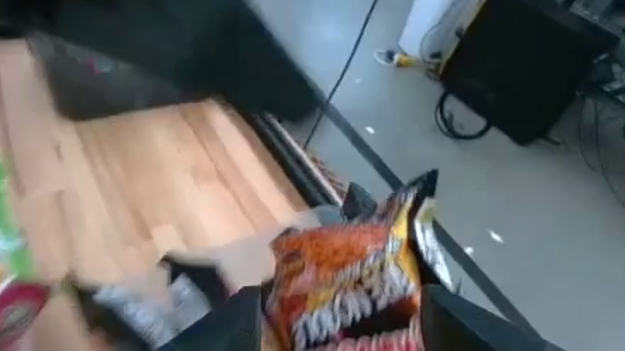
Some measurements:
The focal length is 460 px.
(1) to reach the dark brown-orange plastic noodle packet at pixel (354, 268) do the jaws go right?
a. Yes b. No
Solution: a.
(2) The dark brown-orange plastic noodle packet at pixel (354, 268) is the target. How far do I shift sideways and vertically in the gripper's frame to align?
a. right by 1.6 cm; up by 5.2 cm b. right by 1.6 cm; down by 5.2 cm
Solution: b.
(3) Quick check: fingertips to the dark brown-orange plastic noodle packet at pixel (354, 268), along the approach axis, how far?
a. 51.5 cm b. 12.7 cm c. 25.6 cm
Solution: b.
